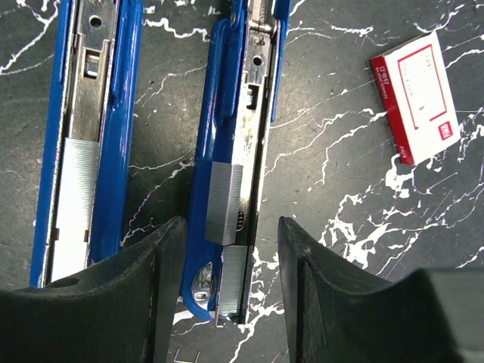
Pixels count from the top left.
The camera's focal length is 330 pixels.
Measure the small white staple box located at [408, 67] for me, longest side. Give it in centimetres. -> 7 cm
